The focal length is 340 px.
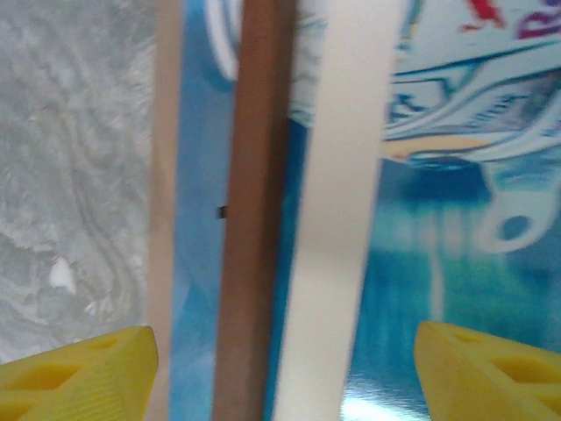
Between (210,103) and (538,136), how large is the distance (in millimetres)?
112

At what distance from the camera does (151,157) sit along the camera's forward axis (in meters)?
0.154

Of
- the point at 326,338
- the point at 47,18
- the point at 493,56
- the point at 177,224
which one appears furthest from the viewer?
the point at 47,18

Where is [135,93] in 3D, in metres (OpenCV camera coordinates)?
(-0.068, -0.054, 0.158)

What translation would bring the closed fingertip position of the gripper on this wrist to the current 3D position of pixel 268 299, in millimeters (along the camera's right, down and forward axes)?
(-6, -2, 35)

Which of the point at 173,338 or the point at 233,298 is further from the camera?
the point at 173,338

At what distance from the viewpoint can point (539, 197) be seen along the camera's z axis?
95mm

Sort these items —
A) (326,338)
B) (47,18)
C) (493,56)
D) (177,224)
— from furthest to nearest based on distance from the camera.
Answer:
(47,18), (177,224), (326,338), (493,56)

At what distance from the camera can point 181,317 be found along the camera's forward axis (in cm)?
15.0

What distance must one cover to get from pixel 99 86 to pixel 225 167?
86mm

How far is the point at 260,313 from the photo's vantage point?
0.125 meters

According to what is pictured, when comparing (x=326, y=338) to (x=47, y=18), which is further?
(x=47, y=18)

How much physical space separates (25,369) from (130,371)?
20 millimetres

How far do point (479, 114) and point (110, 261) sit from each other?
168mm

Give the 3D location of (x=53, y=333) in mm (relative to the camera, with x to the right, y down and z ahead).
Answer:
(-127, 68, 189)

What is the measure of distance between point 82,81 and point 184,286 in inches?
4.61

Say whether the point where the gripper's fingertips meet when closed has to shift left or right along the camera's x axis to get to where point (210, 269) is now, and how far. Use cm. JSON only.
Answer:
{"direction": "left", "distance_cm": 3.0}

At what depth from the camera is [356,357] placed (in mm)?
118

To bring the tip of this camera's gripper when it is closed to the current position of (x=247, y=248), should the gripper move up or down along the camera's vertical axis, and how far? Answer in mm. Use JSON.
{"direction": "up", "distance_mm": 22}

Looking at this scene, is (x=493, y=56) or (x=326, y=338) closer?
(x=493, y=56)

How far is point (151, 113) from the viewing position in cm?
15.4

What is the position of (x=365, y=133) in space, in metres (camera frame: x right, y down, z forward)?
(0.028, -0.026, 0.114)

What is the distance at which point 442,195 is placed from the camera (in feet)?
0.346

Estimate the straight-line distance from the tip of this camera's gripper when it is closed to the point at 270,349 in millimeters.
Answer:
43

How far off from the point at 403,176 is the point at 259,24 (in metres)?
0.069

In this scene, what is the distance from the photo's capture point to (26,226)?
0.641 feet

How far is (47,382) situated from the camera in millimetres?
72
